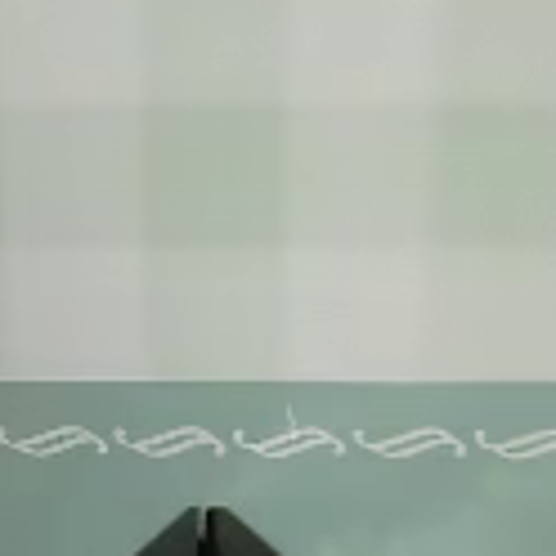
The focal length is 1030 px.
<question>Let me know whether point 455,150 is farther from the camera than 20 cm. Yes or no?</question>
<answer>yes</answer>
<question>depth of point 553,159
(Unit: centimeters)</question>
<answer>30.6</answer>
<question>Find the distance between point 266,441 and the camera. (Unit: centimeters)</question>
<answer>31.8</answer>
